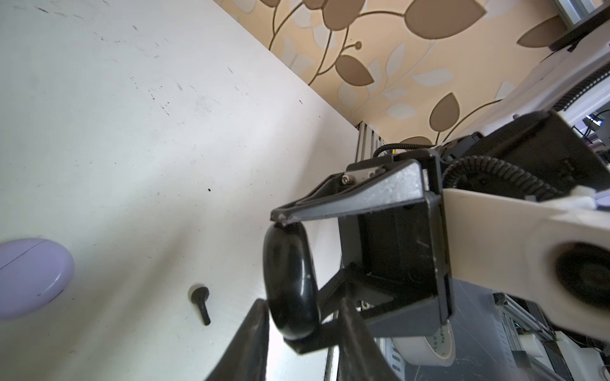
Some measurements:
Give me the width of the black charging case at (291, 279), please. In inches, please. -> 0.8
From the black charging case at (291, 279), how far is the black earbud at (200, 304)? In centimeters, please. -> 16.1
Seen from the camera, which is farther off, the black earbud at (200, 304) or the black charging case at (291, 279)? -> black earbud
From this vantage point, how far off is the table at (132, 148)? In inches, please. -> 9.5
